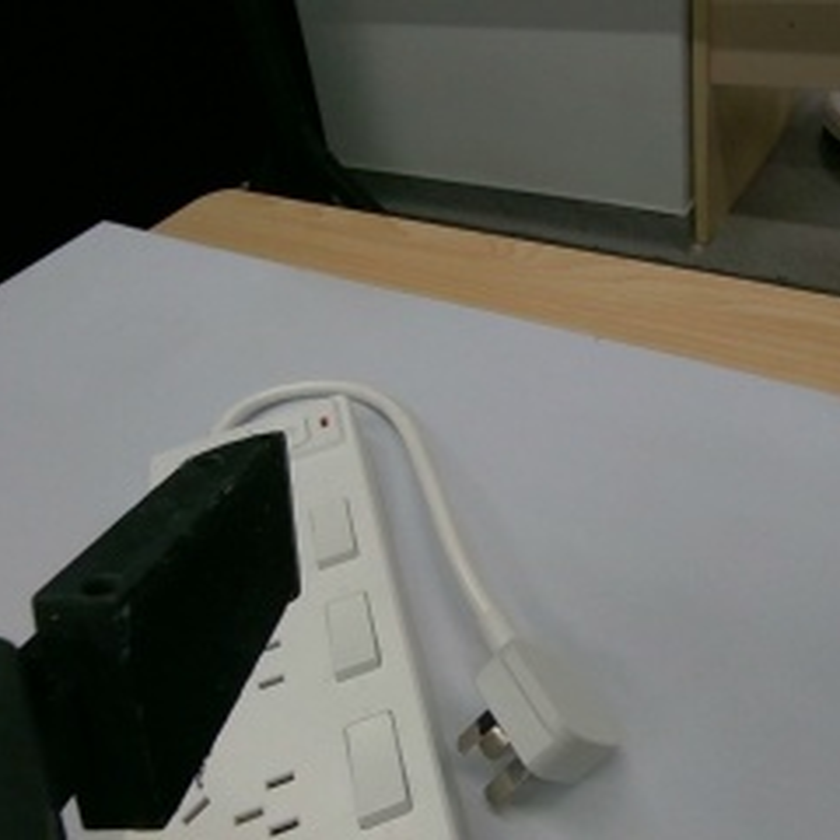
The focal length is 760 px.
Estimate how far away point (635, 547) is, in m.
0.275
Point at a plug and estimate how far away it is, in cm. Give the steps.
Position in the image: (547, 729)
Endpoints: (486, 661), (568, 783)
Apparent span = √((568 − 486)² + (783 − 661)²) = 147 px
Real span ≈ 3.9 cm
Distance from the camera = focal length × real span / apparent span = 760 × 3.9 / 147 = 20.2 cm
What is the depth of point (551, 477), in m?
0.306
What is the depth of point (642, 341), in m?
0.392
